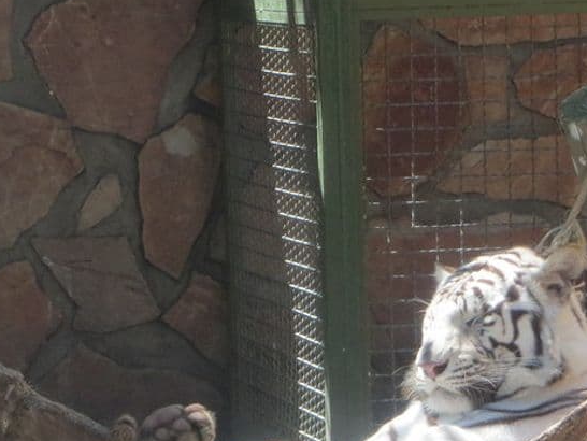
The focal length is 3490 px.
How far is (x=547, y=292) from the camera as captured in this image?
7906 mm

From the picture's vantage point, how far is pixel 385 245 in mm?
10527

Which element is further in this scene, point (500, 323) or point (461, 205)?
point (461, 205)

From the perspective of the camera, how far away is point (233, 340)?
11.0 meters

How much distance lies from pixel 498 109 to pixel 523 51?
192 millimetres

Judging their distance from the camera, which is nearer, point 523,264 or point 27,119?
point 523,264

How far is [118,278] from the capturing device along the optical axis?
1103 cm

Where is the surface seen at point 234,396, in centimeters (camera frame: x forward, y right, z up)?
(1108, -19, -56)

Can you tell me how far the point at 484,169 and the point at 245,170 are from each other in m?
0.73

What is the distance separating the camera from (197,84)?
432 inches

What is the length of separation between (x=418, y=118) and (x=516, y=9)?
0.98 meters

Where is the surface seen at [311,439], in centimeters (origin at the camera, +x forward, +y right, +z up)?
(972, 5, -61)

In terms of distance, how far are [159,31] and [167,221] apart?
61 cm

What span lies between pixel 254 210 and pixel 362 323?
3.92 ft

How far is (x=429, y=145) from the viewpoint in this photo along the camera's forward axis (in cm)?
1061

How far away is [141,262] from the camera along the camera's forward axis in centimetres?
1106

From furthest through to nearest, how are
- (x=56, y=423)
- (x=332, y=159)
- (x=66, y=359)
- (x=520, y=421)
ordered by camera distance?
(x=66, y=359), (x=332, y=159), (x=520, y=421), (x=56, y=423)

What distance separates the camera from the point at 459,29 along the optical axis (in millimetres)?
10565

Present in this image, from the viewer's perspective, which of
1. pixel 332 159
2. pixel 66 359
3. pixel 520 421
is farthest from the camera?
pixel 66 359

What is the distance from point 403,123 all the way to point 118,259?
1062mm

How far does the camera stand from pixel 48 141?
10868mm

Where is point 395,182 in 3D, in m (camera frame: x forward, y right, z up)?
(10.56, 0.31, 0.12)

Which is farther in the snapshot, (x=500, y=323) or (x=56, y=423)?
(x=500, y=323)
